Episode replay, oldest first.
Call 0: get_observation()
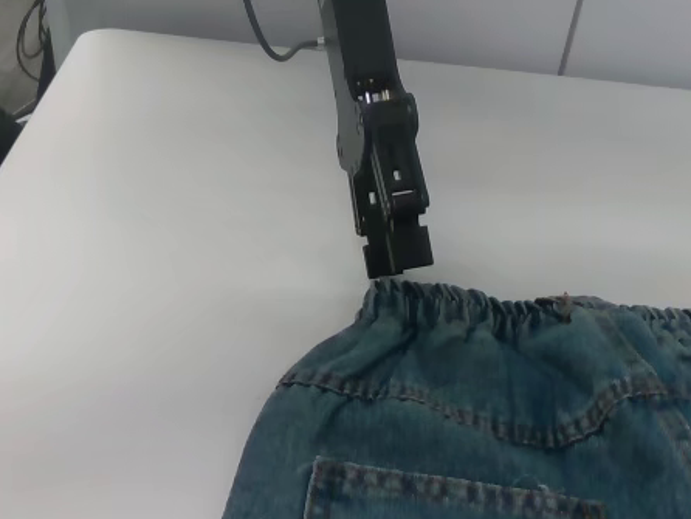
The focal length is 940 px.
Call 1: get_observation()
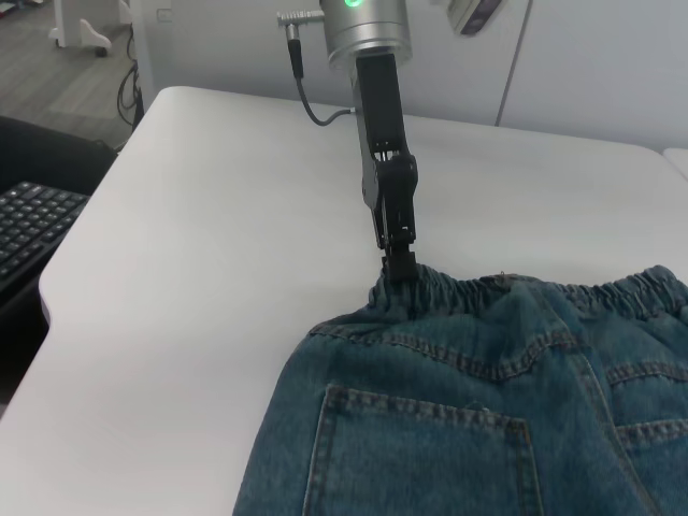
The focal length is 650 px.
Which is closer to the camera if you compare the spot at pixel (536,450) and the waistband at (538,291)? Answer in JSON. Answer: {"result": "spot at pixel (536,450)"}
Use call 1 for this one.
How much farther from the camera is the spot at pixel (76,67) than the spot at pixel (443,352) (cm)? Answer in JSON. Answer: {"result_cm": 227.5}
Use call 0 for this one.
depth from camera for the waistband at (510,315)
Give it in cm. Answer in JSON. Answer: {"result_cm": 46.0}
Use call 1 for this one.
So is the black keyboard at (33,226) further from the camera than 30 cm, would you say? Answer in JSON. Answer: {"result": true}
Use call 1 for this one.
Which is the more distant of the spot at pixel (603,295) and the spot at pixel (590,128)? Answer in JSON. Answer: {"result": "spot at pixel (590,128)"}
